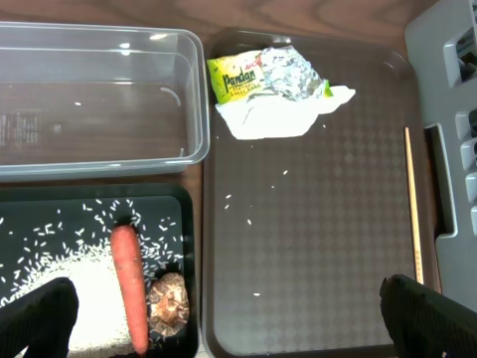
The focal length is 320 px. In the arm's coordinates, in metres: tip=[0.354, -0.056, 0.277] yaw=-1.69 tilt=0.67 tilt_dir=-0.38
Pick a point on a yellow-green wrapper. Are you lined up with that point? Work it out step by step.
Yellow-green wrapper: at (236, 76)
Spot straight below the gripper: (177, 254)
Error right in the image ≈ 0.062 m
Error up in the image ≈ 0.217 m
Image right, in the arm's axes = (cos(yaw), sin(yaw)) = (cos(-1.69), sin(-1.69)) = (-0.119, -0.993)
Image up, in the arm's axes = (-sin(yaw), cos(yaw)) = (0.993, -0.119)
Move = error right × image right + error up × image up = 0.062 × (-0.119, -0.993) + 0.217 × (0.993, -0.119) = (0.208, -0.087) m
Target = tip + move = (0.354, -0.056) + (0.208, -0.087) = (0.562, -0.143) m
Length of the move = √(0.208² + (-0.087)²) = 0.225 m
Lined up (within 0.02 m)? 0.225 ≥ 0.02, so no
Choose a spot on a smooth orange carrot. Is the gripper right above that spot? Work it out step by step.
Smooth orange carrot: at (129, 283)
Spot straight below the gripper: (177, 254)
Error right in the image ≈ -0.048 m
Error up in the image ≈ -0.028 m
Image right, in the arm's axes = (cos(yaw), sin(yaw)) = (cos(-1.69), sin(-1.69)) = (-0.119, -0.993)
Image up, in the arm's axes = (-sin(yaw), cos(yaw)) = (0.993, -0.119)
Move = error right × image right + error up × image up = -0.048 × (-0.119, -0.993) + (-0.028) × (0.993, -0.119) = (-0.022, 0.051) m
Target = tip + move = (0.354, -0.056) + (-0.022, 0.051) = (0.332, -0.005) m
Length of the move = √((-0.022)² + 0.051²) = 0.056 m
Lined up (within 0.02 m)? 0.056 ≥ 0.02, so no
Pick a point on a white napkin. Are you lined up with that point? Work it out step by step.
White napkin: at (272, 113)
Spot straight below the gripper: (177, 254)
Error right in the image ≈ 0.108 m
Error up in the image ≈ 0.169 m
Image right, in the arm's axes = (cos(yaw), sin(yaw)) = (cos(-1.69), sin(-1.69)) = (-0.119, -0.993)
Image up, in the arm's axes = (-sin(yaw), cos(yaw)) = (0.993, -0.119)
Move = error right × image right + error up × image up = 0.108 × (-0.119, -0.993) + 0.169 × (0.993, -0.119) = (0.155, -0.127) m
Target = tip + move = (0.354, -0.056) + (0.155, -0.127) = (0.509, -0.183) m
Length of the move = √(0.155² + (-0.127)²) = 0.200 m
Lined up (within 0.02 m)? 0.200 ≥ 0.02, so no
